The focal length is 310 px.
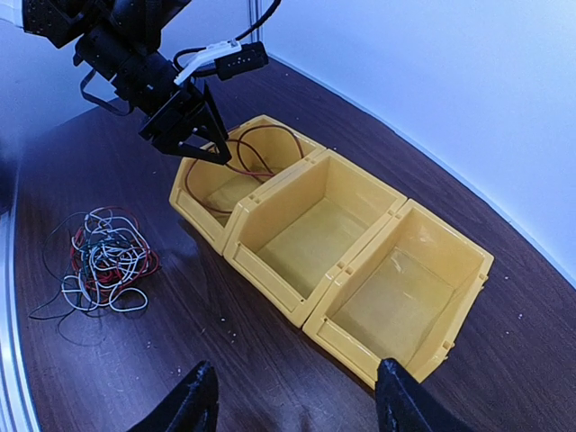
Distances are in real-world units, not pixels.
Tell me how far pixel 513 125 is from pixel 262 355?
0.466m

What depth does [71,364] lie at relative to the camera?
0.863 feet

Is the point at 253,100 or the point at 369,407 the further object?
the point at 253,100

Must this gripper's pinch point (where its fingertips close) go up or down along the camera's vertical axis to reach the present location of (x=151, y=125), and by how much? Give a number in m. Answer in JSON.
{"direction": "up", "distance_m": 0.138}

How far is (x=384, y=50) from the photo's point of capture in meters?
0.507

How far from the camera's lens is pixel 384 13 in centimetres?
45.9

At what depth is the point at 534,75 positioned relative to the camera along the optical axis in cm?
30.1

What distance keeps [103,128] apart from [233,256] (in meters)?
0.478

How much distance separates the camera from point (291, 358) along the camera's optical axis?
0.955ft

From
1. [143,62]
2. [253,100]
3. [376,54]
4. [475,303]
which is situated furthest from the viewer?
[253,100]

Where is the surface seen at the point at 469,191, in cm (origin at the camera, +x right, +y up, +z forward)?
(29.6, 3.7, 45.1)

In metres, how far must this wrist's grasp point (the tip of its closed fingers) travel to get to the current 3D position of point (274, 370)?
0.218

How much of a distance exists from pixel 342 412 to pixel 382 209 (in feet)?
0.769

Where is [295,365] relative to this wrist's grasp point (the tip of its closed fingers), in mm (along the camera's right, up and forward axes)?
(2, -101, 194)

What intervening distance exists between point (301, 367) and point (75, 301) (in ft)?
0.969

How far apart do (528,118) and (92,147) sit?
775 millimetres

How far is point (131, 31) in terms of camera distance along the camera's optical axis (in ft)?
0.680

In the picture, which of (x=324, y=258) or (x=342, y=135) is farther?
(x=342, y=135)

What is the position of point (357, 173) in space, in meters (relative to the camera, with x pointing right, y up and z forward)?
(0.078, 0.048, 0.355)

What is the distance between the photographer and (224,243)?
33.4cm

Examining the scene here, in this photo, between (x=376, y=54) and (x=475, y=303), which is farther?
(x=376, y=54)

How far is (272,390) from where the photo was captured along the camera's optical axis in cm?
26.9

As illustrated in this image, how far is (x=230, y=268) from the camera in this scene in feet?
1.177

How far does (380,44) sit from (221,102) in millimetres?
346

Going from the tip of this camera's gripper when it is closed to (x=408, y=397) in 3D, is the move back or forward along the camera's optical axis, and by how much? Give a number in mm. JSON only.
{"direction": "back", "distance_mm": 26}

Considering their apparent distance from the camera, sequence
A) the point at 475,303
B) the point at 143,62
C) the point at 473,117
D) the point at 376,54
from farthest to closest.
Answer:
the point at 376,54 → the point at 473,117 → the point at 475,303 → the point at 143,62

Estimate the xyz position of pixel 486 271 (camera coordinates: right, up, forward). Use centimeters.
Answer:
(20.0, -5.9, 26.8)
